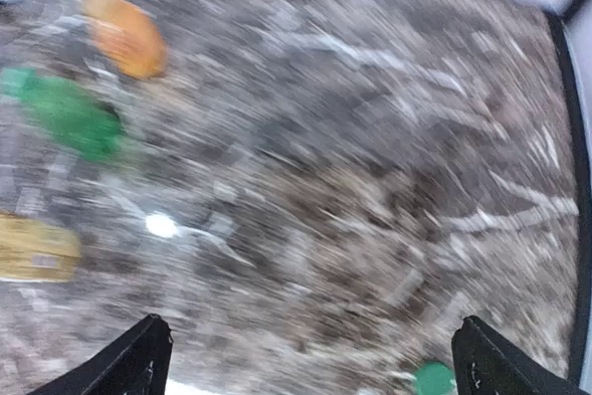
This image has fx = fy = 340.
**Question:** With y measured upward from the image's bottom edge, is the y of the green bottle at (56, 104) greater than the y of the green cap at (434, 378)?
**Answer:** Yes

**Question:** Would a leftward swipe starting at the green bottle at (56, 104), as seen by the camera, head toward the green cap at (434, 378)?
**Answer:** No

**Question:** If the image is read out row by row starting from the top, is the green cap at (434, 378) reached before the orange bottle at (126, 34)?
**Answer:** No

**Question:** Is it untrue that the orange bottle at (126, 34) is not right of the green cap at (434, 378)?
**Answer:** No

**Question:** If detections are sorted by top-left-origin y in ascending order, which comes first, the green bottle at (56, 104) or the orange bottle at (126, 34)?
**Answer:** The orange bottle

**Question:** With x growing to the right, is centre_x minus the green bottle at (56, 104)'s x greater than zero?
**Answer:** Yes

